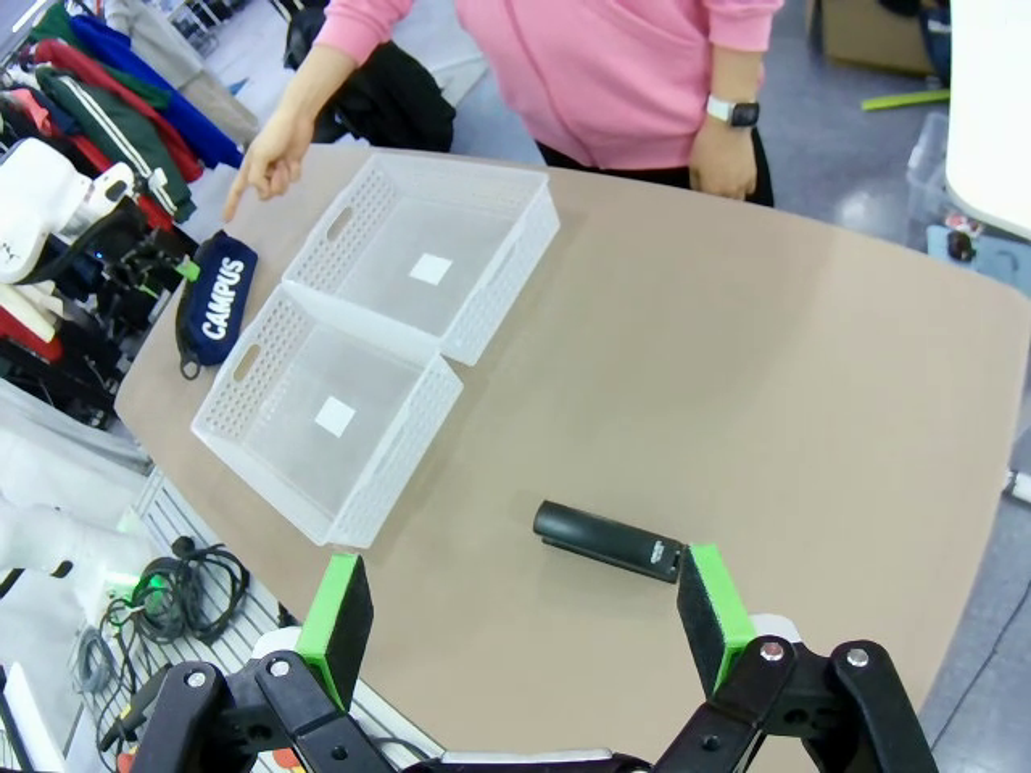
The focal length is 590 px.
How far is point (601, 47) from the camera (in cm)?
58.0
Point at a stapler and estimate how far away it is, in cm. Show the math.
Position in the image: (612, 545)
Endpoints: (602, 560), (614, 520)
Size in the image = √((614 − 602)² + (560 − 520)²) = 42 px
Physical size ≈ 3.2 cm
Depth = focal length × physical size ÷ size in the image = 590 × 3.2 ÷ 42 = 45.0 cm
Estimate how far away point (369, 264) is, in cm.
73.4
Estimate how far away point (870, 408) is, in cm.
42.4
